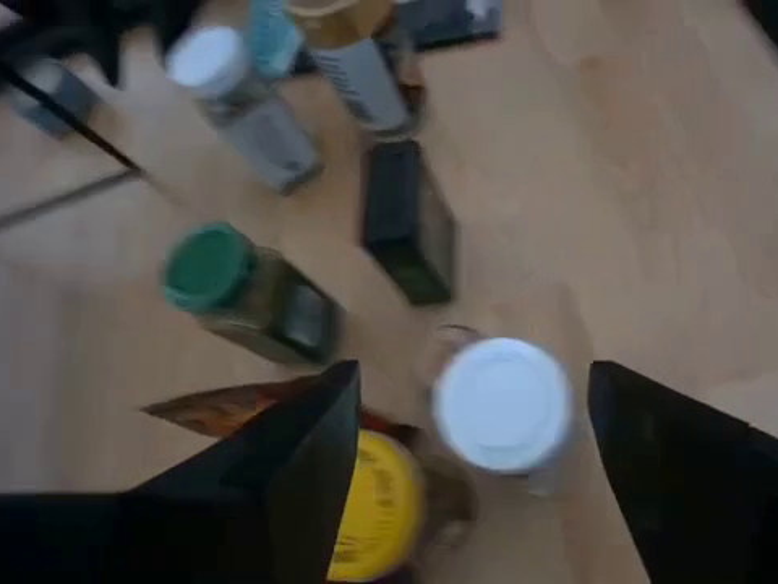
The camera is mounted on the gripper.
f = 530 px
If you extend the line from the white lid @ (501, 390) through the white-lidded jar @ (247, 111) beyond the white-lidded jar, does it keep heading left or right horizontally?
A: right B: left
=> B: left
If the green lid @ (209, 265) were moved to the opposite side of the gripper, would it then be to the right of the gripper from the camera's view?
A: no B: yes
=> B: yes
If this image were rotated 180 degrees, on which side of the white-lidded jar would the yellow lid @ (380, 526) be, right or left?
A: left B: right
=> A: left
If pixel size alone were used to judge real size, would that method underestimate or overestimate the white lid @ (501, 390) relative to the white-lidded jar?
A: overestimate B: underestimate
=> A: overestimate
Assuming identical actual sizes, which would cover fewer pixels: the white-lidded jar or the yellow lid @ (380, 526)?
A: the yellow lid B: the white-lidded jar
=> B: the white-lidded jar
After turning the image 90 degrees clockwise, is the white lid @ (501, 390) above or below the green lid @ (209, 265)?
A: above B: below
=> B: below
